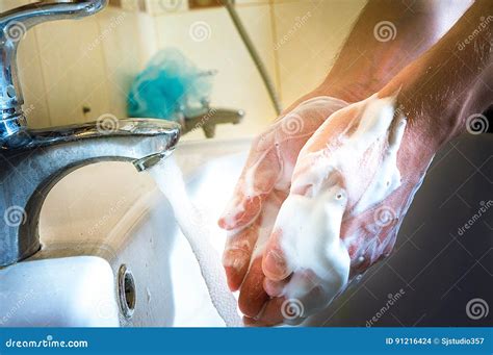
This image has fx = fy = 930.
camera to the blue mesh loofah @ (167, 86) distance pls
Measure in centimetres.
~128.5 centimetres

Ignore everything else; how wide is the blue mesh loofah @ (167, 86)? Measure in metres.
~0.120 metres

